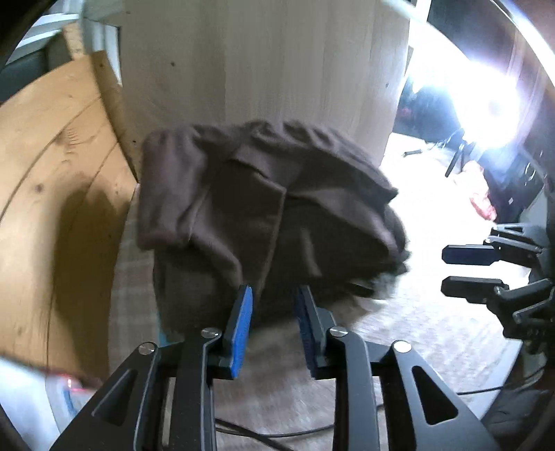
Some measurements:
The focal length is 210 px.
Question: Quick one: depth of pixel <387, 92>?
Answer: 34.8 centimeters

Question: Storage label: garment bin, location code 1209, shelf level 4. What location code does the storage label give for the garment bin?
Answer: The storage label gives the location code 1209.

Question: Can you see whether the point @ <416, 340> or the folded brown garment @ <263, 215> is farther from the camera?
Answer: The point @ <416, 340>

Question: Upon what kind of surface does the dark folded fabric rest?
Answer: A pale, patterned surface

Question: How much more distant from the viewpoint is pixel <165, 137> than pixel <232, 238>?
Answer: 2.5 centimeters

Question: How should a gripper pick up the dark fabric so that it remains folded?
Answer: It should grasp several layers together and lift slowly while keeping the fabric level.

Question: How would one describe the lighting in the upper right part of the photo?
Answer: Very bright, with strong glare

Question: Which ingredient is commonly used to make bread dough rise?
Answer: Yeast

